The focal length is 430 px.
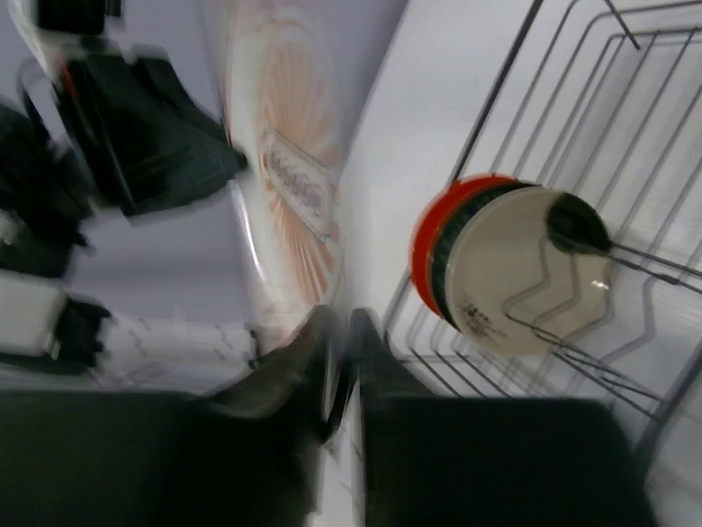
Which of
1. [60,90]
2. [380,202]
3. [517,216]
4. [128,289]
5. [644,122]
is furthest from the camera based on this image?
[128,289]

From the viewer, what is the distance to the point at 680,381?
0.32 meters

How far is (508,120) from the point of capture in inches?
21.17

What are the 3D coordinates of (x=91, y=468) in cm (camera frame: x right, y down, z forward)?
(-1.9, 1.5, 3.0)

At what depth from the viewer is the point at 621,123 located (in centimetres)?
41.1

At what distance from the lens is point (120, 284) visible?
81.4 centimetres

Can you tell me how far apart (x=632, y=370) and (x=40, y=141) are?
1.560ft

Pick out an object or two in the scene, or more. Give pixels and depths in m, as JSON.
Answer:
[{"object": "cream plate", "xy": [510, 273], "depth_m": 0.363}]

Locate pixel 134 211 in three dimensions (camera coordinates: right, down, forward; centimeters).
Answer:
(-13.8, -3.0, 26.1)

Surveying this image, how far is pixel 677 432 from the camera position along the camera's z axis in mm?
315

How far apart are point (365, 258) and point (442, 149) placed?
21.6 cm

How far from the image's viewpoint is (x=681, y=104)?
37.0 centimetres

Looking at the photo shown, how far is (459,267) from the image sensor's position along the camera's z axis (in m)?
0.36

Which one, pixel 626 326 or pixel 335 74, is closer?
pixel 626 326

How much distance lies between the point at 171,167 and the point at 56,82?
7.9 cm

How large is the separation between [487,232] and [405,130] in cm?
42.5

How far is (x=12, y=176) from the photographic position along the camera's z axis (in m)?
0.29

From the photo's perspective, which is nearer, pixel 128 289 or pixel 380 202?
pixel 380 202
